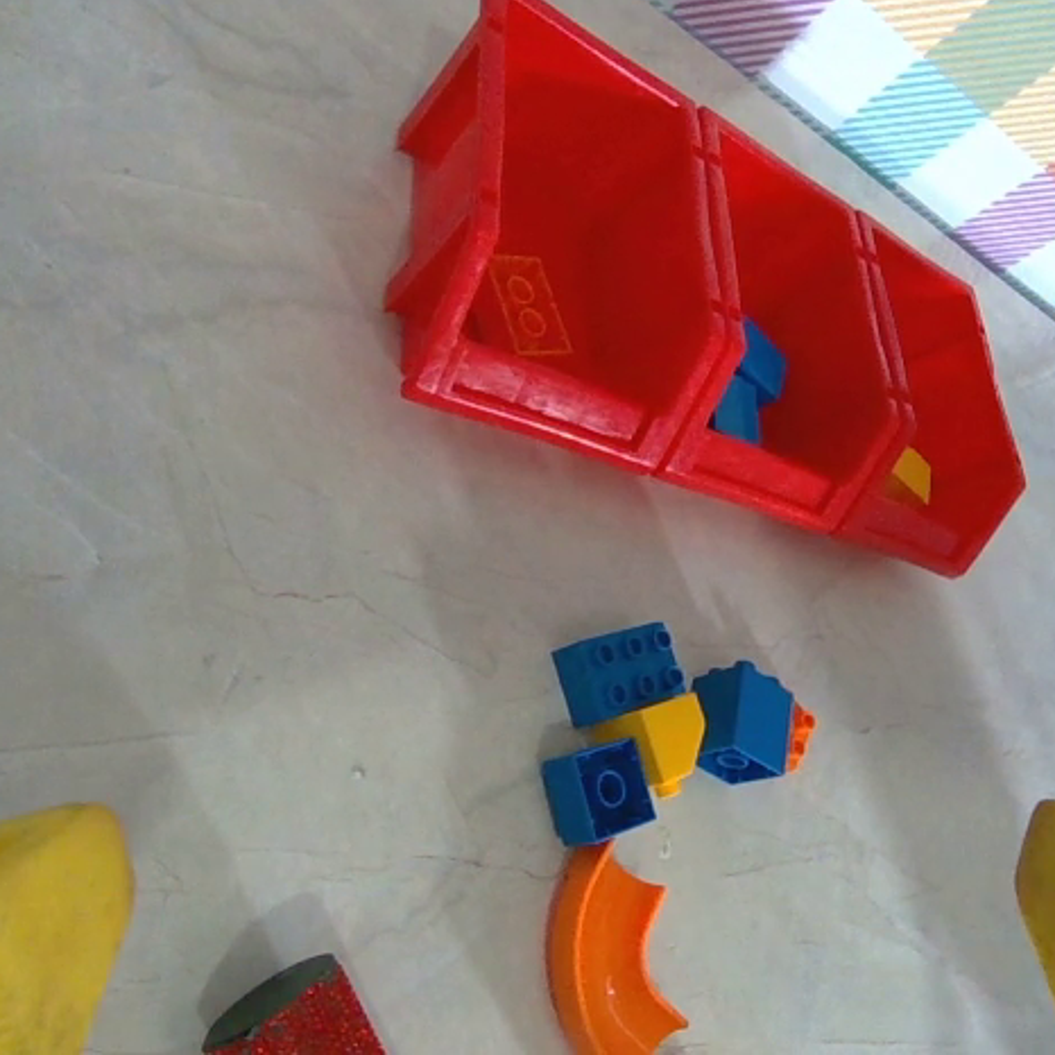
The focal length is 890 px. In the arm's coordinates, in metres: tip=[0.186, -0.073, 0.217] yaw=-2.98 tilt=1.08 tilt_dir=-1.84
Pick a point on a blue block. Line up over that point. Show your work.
Blue block: at (601, 800)
Going straight down, the gripper lands at: (105, 923)
Gap right in the image ≈ 0.153 m
Gap up in the image ≈ 0.043 m
Image right, in the arm's axes = (cos(yaw), sin(yaw)) = (cos(-2.98), sin(-2.98)) = (-0.987, -0.161)
Image up, in the arm's axes = (-sin(yaw), cos(yaw)) = (0.161, -0.987)
Move = gap right × image right + gap up × image up = 0.153 × (-0.987, -0.161) + 0.043 × (0.161, -0.987) = (-0.144, -0.067) m
Goal = tip + move = (0.186, -0.073) + (-0.144, -0.067) = (0.042, -0.140) m
Distance to move = √((-0.144)² + (-0.067)²) = 0.159 m
Lined up already (within 0.02 m)? 0.159 ≥ 0.02, so no
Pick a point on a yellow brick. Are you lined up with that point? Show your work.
Yellow brick: at (664, 732)
Going straight down, the gripper lands at: (105, 923)
Gap right in the image ≈ 0.177 m
Gap up in the image ≈ 0.069 m
Image right, in the arm's axes = (cos(yaw), sin(yaw)) = (cos(-2.98), sin(-2.98)) = (-0.987, -0.161)
Image up, in the arm's axes = (-sin(yaw), cos(yaw)) = (0.161, -0.987)
Move = gap right × image right + gap up × image up = 0.177 × (-0.987, -0.161) + 0.069 × (0.161, -0.987) = (-0.164, -0.097) m
Goal = tip + move = (0.186, -0.073) + (-0.164, -0.097) = (0.022, -0.170) m
Distance to move = √((-0.164)² + (-0.097)²) = 0.191 m
Lined up (within 0.02 m)? 0.191 ≥ 0.02, so no
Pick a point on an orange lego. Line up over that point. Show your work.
Orange lego: at (610, 1004)
Going straight down, the gripper lands at: (105, 923)
Gap right in the image ≈ 0.163 m
Gap up in the image ≈ -0.023 m
Image right, in the arm's axes = (cos(yaw), sin(yaw)) = (cos(-2.98), sin(-2.98)) = (-0.987, -0.161)
Image up, in the arm's axes = (-sin(yaw), cos(yaw)) = (0.161, -0.987)
Move = gap right × image right + gap up × image up = 0.163 × (-0.987, -0.161) + (-0.023) × (0.161, -0.987) = (-0.165, -0.004) m
Goal = tip + move = (0.186, -0.073) + (-0.165, -0.004) = (0.021, -0.077) m
Distance to move = √((-0.165)² + (-0.004)²) = 0.165 m
Lined up already (within 0.02 m)? 0.165 ≥ 0.02, so no
